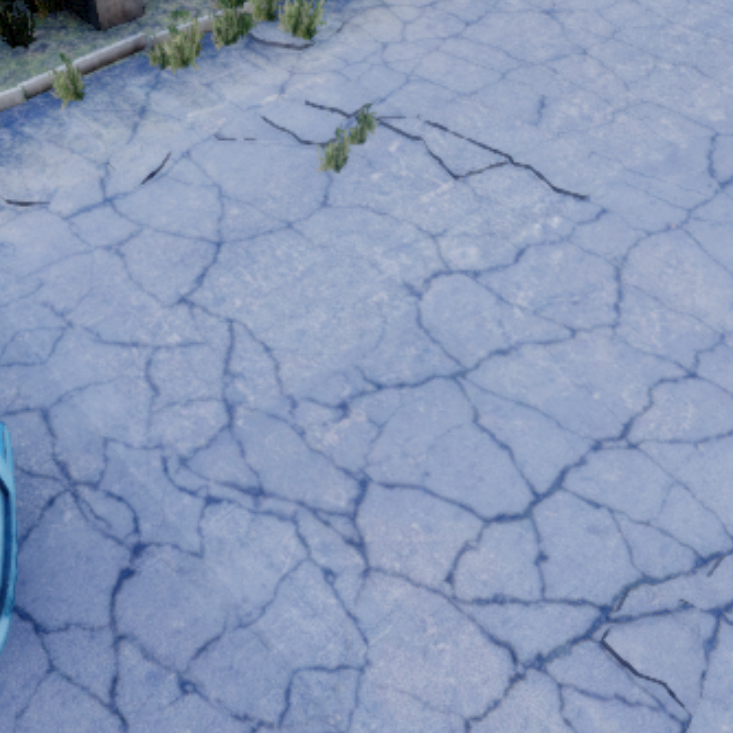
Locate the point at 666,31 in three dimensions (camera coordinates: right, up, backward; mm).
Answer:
(3049, 3499, -8543)

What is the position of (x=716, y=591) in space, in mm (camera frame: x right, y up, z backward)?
(1860, -1254, -4159)

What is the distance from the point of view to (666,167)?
6851 millimetres

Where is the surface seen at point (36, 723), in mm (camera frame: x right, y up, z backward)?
(-1640, -1780, -3126)

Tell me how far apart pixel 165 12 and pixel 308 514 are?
6565 millimetres

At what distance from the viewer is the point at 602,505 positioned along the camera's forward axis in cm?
445

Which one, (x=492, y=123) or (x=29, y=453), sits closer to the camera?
(x=29, y=453)

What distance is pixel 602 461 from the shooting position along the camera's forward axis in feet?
15.3

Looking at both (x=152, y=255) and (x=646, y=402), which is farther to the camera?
(x=152, y=255)

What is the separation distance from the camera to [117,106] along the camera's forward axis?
6.74 meters

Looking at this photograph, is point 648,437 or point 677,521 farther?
point 648,437

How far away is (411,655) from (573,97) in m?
5.84

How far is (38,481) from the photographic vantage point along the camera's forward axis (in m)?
3.99

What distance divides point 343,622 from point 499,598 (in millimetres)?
876

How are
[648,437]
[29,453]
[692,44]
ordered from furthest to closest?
[692,44] > [648,437] > [29,453]

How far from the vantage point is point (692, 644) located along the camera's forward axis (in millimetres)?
3944

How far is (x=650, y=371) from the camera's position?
5219 mm

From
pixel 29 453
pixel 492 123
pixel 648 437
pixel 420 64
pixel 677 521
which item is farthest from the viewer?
pixel 420 64

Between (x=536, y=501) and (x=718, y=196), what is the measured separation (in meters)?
3.64

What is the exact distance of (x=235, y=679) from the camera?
11.3ft

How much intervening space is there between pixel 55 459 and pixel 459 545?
8.23 feet

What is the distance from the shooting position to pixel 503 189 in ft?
21.1

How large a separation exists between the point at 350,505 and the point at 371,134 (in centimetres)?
392
